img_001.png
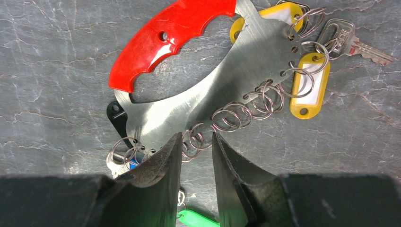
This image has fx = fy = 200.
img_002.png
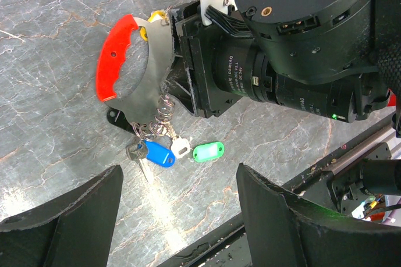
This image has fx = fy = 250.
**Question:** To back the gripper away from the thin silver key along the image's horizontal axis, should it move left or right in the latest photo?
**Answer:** right

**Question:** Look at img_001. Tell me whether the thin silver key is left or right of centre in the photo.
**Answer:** right

